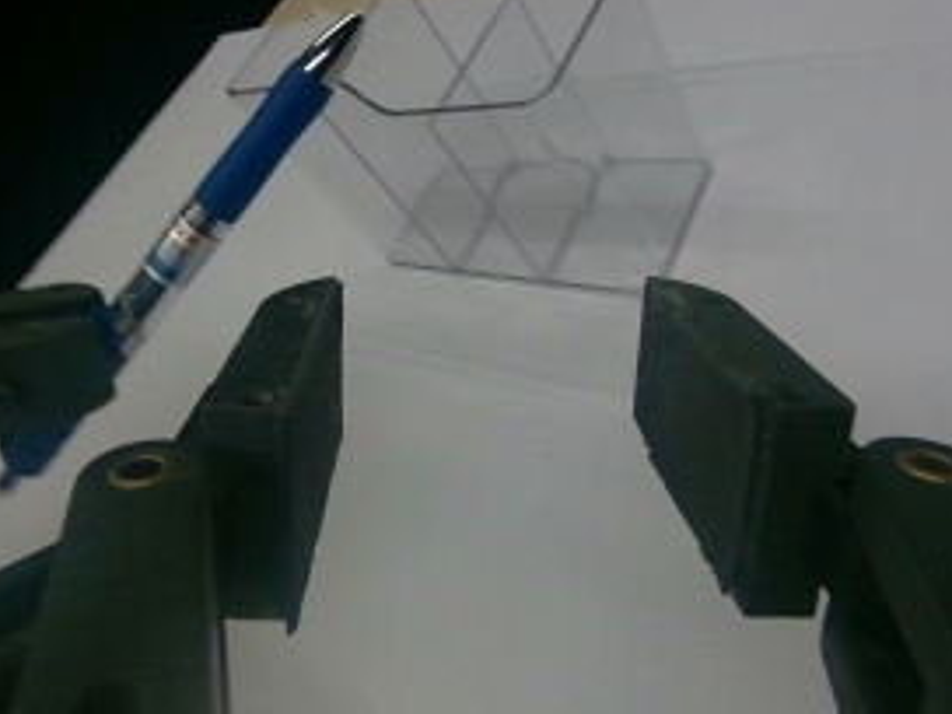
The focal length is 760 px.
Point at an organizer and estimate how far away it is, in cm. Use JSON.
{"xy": [502, 148], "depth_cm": 21.1}
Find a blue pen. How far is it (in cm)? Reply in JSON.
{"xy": [299, 92], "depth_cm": 16.0}
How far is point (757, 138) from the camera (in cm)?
25.7
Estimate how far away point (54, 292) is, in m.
0.18
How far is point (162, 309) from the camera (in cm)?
17.9
